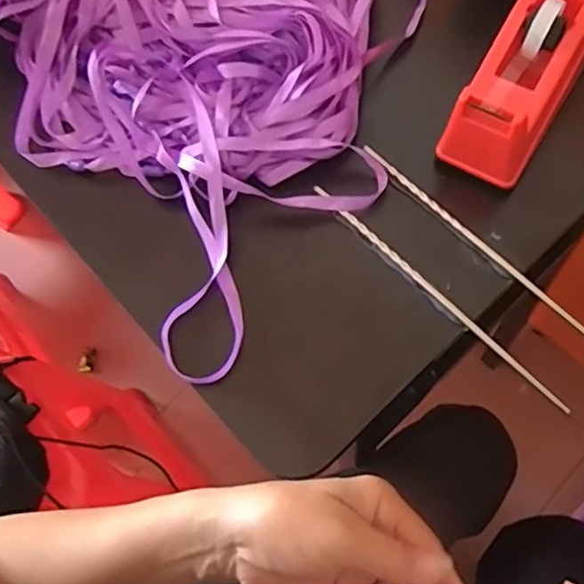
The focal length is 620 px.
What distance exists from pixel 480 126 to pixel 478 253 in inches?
3.31

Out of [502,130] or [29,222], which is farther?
[29,222]

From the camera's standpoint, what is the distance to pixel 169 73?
17.85 inches

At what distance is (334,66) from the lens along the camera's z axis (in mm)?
435

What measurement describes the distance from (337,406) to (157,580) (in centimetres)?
13.8

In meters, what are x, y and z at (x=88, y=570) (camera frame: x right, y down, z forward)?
(-0.111, 0.154, 0.360)

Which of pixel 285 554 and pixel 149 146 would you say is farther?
pixel 149 146

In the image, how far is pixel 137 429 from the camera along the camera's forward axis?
3.880 feet

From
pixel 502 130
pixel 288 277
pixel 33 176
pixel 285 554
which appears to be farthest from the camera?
pixel 33 176

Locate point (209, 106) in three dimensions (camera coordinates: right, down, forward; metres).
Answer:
(-0.056, -0.131, 0.435)

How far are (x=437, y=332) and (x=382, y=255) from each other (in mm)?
66

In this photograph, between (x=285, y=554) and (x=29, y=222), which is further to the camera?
(x=29, y=222)

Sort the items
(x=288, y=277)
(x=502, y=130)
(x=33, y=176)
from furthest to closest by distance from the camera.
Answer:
(x=33, y=176) > (x=288, y=277) > (x=502, y=130)

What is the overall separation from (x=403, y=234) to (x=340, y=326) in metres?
0.085

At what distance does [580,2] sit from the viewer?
0.403m

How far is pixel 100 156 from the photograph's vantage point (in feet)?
1.541

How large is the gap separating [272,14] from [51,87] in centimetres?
18.2

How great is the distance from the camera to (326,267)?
419mm

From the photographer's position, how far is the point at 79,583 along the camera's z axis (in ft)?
1.186

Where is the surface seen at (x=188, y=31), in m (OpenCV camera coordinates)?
(-0.076, -0.195, 0.462)

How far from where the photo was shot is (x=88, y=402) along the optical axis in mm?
1162

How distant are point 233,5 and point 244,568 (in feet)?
1.255

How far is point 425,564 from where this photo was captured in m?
0.318
